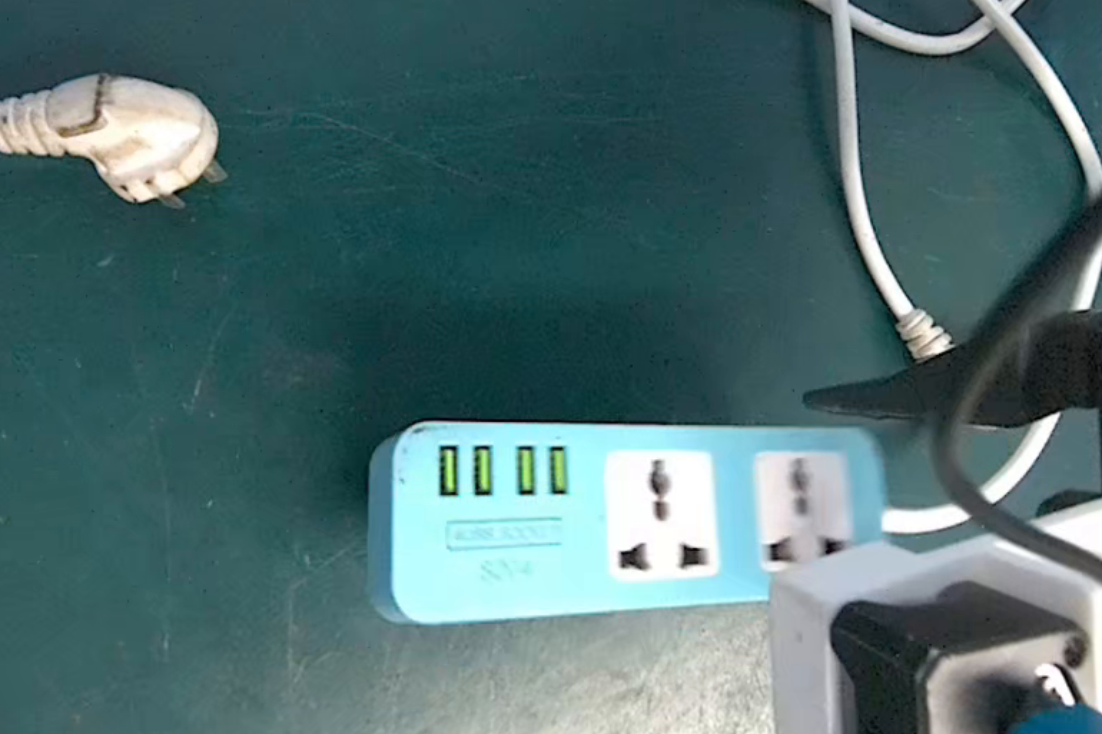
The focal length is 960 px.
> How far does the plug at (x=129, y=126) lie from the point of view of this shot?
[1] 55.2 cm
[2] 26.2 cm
2
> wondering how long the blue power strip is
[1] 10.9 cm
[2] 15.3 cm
2
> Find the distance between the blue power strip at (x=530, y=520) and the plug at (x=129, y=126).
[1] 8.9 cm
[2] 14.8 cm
2
